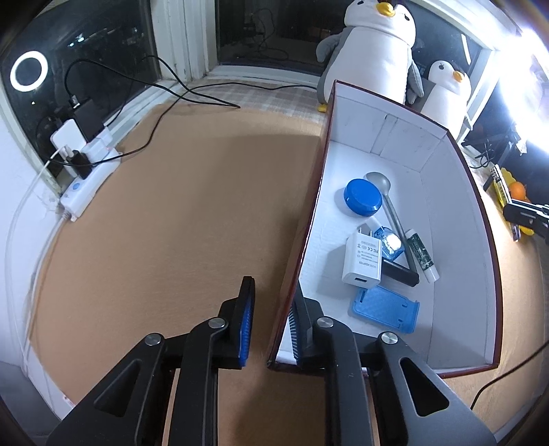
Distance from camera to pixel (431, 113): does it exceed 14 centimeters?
Yes.
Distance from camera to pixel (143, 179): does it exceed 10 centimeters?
Yes.
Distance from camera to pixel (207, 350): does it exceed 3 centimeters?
Yes.
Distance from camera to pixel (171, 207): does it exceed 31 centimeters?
No.
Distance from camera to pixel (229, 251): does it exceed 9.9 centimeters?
Yes.
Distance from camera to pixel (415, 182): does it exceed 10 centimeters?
Yes.
